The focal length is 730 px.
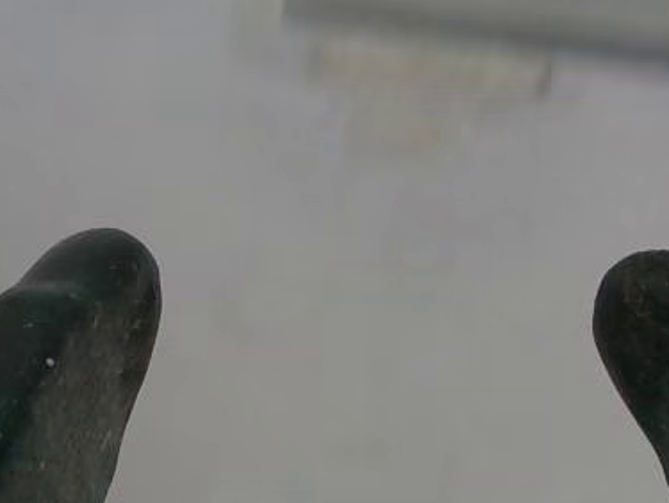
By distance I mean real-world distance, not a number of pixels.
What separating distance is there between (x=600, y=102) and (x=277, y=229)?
12.8cm

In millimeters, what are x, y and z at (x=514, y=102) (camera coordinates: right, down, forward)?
(62, -52, 248)

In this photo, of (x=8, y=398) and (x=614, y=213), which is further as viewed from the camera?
(x=614, y=213)

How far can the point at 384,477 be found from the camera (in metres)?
0.346

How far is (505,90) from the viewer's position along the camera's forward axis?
246mm

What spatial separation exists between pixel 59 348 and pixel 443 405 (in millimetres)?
269

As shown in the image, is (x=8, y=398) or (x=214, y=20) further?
(x=214, y=20)

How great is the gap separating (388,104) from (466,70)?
0.029 m

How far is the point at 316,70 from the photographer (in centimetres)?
24.9

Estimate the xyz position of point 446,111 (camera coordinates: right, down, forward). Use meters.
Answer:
(0.039, -0.049, 0.252)

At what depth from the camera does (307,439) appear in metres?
0.339

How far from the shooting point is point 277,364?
0.319 meters

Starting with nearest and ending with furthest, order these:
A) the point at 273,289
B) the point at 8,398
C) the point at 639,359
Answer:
the point at 8,398
the point at 639,359
the point at 273,289

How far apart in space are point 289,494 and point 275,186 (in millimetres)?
167

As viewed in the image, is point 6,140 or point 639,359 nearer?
point 639,359

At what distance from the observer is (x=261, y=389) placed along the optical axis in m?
0.327

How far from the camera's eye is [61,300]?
0.248ft

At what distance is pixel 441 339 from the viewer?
11.93 inches

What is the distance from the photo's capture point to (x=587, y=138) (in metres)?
0.252

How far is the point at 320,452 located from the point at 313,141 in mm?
156

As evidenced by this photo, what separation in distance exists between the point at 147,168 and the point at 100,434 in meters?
0.208

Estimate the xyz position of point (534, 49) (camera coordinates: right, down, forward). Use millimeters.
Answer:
(67, -68, 237)

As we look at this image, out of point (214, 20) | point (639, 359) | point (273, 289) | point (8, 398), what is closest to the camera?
point (8, 398)
